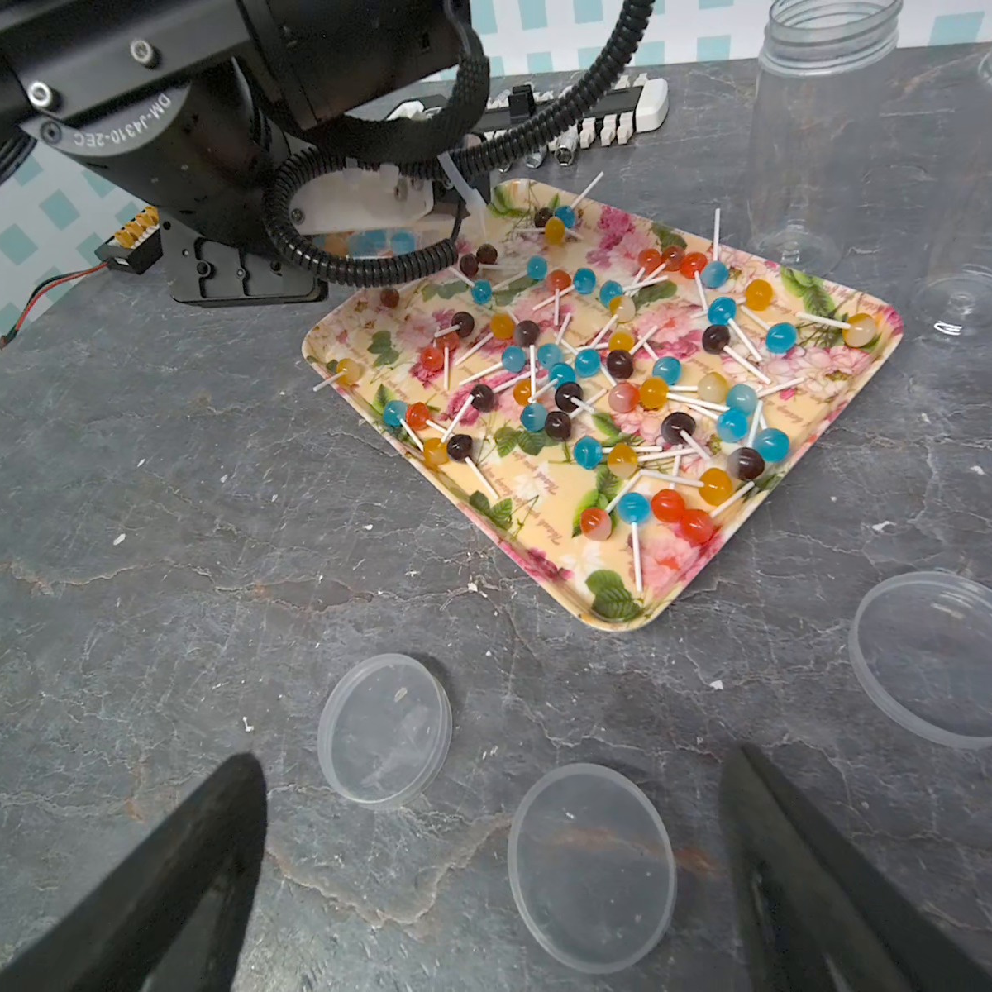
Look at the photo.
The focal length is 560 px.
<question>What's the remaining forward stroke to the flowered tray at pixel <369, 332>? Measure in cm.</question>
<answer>That'd be 33.3 centimetres.</answer>
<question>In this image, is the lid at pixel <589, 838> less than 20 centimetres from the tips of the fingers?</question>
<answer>yes</answer>
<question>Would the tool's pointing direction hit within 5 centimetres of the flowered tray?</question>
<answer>no</answer>
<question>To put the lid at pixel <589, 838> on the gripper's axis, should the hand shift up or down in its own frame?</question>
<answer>Shift down.</answer>
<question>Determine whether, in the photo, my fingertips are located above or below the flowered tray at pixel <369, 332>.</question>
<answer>In the photo, the fingertips are below the flowered tray at pixel <369, 332>.</answer>
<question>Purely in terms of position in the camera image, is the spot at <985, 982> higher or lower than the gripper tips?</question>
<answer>The spot at <985, 982> is lower in the camera image.</answer>
